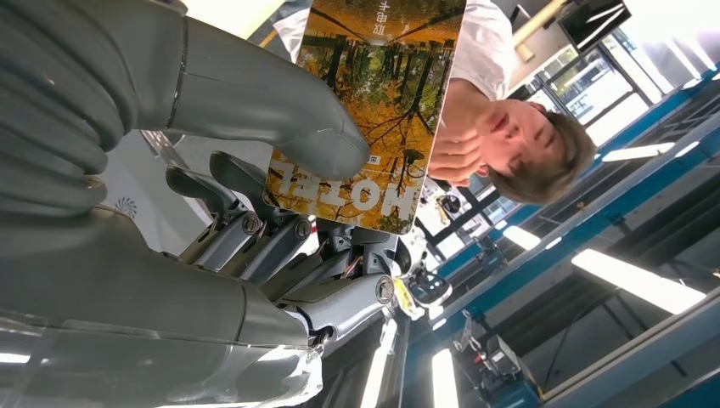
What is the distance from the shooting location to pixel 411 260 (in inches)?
79.85

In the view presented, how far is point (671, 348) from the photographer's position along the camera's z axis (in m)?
1.85
